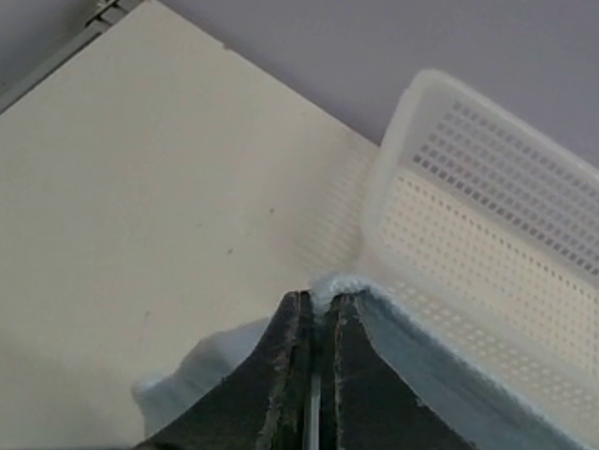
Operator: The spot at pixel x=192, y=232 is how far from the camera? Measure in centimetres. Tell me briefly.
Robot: Roughly 56.6 cm from the viewpoint.
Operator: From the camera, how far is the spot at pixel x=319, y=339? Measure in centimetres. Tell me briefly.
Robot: 11.9 cm.
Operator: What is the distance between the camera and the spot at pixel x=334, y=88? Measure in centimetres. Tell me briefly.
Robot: It's about 71.7 cm away.
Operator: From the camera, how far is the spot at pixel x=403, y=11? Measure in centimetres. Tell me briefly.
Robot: Looks like 64.0 cm.
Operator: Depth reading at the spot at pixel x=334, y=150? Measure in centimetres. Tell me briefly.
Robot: It's 69.3 cm away.
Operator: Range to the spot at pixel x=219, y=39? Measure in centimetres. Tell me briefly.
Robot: The camera is 72.4 cm from the spot at pixel x=219, y=39.
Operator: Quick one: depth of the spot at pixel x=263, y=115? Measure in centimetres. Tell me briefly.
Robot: Estimated at 68.0 cm.
